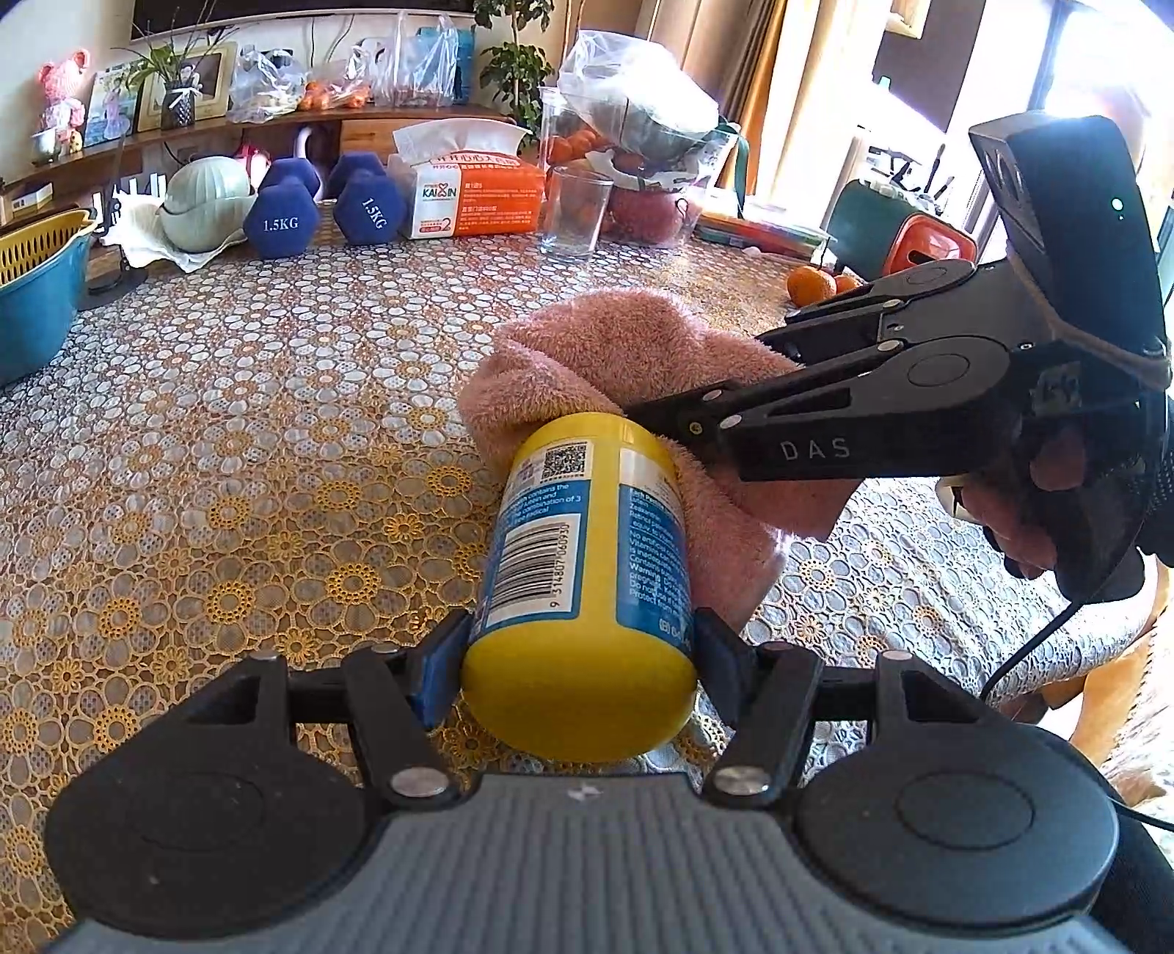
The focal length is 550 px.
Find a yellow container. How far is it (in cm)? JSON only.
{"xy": [577, 660], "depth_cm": 11.4}
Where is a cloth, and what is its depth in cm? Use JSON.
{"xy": [617, 349], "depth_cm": 19.7}
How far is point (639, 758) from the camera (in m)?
0.160
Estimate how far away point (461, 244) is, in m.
0.446
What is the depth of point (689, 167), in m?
0.492
